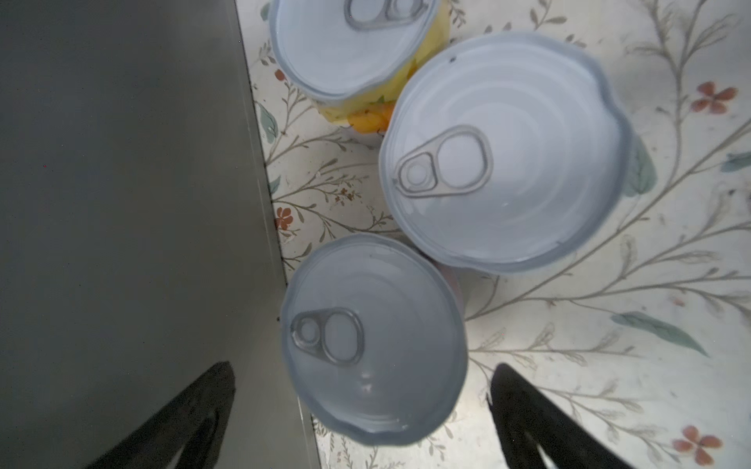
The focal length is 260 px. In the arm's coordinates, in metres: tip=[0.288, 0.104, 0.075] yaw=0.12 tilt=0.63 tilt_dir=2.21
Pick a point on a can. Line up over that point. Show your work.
Can: at (504, 158)
Going straight down, the gripper lands at: (365, 370)
Error right in the picture: about 0.050 m
Error up in the picture: about 0.072 m
Picture right, in the arm's axes = (cos(yaw), sin(yaw)) = (cos(0.12), sin(0.12)) = (0.993, 0.120)
Picture up, in the arm's axes = (-sin(yaw), cos(yaw)) = (-0.120, 0.993)
Move = error right * picture right + error up * picture up = 0.050 * (0.993, 0.120) + 0.072 * (-0.120, 0.993) = (0.041, 0.077) m
New position = tip + move = (0.288, 0.104) + (0.041, 0.077) = (0.329, 0.181) m
Distance to move = sqrt(0.041^2 + 0.077^2) = 0.087 m
Lined up before the move (within 0.02 m)? 0.087 >= 0.02, so no
